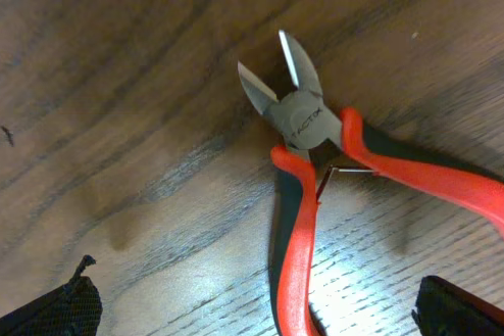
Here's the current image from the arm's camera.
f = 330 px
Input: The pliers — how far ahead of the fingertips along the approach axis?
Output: 7 mm
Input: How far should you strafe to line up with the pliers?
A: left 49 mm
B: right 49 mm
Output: B
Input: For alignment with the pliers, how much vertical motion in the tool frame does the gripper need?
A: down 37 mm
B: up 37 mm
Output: B
